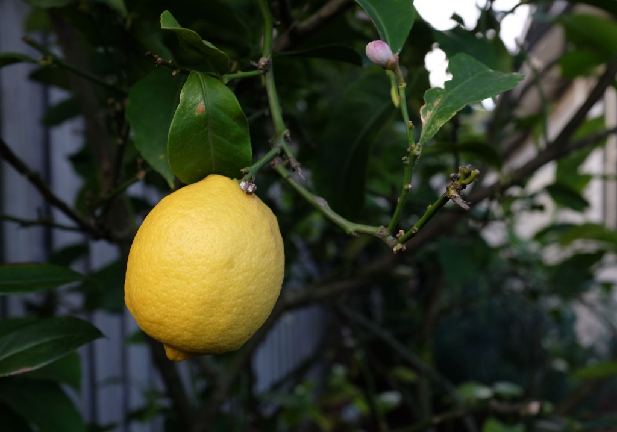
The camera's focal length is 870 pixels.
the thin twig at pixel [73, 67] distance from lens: 49.8 cm
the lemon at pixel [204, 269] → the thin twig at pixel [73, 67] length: 19.8 cm
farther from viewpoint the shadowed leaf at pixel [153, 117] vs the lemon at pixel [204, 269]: The shadowed leaf
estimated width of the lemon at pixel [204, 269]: 6.5 cm
